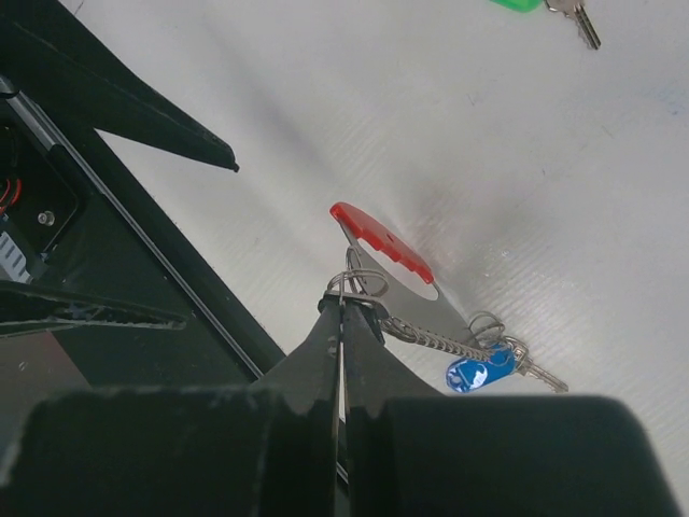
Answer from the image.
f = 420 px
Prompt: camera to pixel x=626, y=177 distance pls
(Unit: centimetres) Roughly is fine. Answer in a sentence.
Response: The distance from the camera to pixel x=626, y=177 comes out to 26 centimeters.

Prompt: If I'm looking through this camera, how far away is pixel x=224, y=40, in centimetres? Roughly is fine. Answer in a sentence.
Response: The camera is separated from pixel x=224, y=40 by 33 centimeters.

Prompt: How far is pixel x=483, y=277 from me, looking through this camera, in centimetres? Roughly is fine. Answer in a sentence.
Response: The depth of pixel x=483, y=277 is 29 centimeters.

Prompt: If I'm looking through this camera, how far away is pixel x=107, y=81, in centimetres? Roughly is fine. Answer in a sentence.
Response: Pixel x=107, y=81 is at a depth of 12 centimeters.

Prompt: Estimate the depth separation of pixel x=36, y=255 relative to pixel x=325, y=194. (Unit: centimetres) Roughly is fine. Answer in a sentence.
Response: Behind pixel x=325, y=194, at a greater camera distance, sits pixel x=36, y=255, by 7 centimeters.

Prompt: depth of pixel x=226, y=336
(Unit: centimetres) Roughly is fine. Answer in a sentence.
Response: The scene depth at pixel x=226, y=336 is 35 centimeters.

